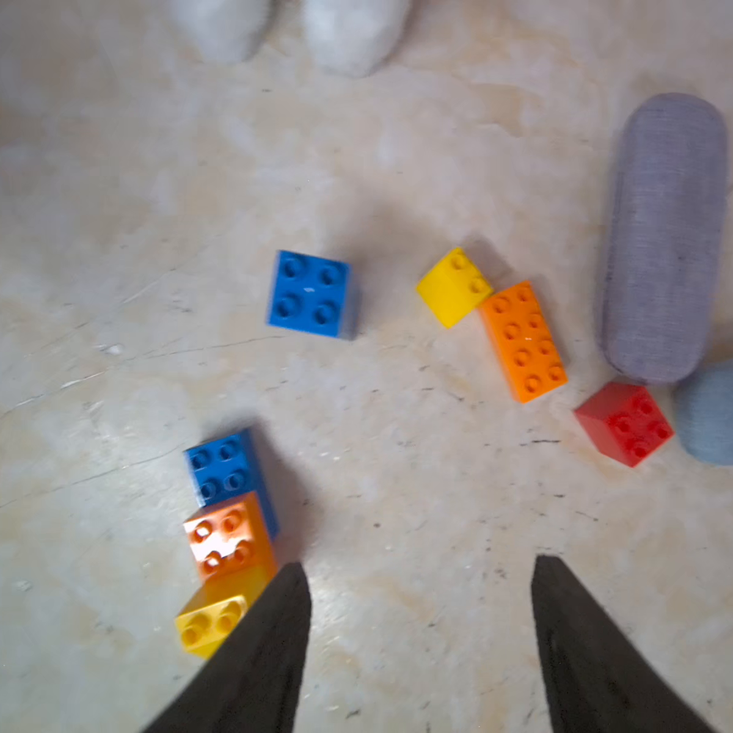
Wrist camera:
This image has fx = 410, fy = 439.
Which word wrongly describes where the yellow brick at column 453, row 286 is relative to the red brick at column 625, row 423, right or left?
right
Putting the yellow brick at column 453, row 286 and the red brick at column 625, row 423 in a lunchbox without changing their sideways order in the image, on which side does the red brick at column 625, row 423 end up: left or right?
right
In photo terms, if a rope tied to the orange brick at column 524, row 340 is pulled leftwards, does the orange brick at column 524, row 340 move toward the centre or away from the centre?
toward the centre
